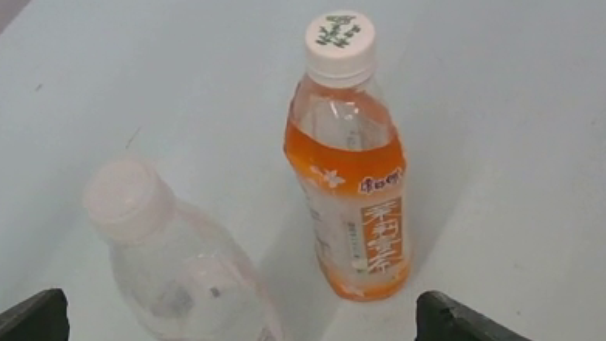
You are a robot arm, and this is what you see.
the cap located at x=341, y=34 side-to-side offset = 4 cm right.
the orange plastic juice bottle camera range = 27 cm.
axial distance tip to the cap located at x=341, y=34 = 14 cm.
the orange plastic juice bottle lateral offset = 5 cm right.
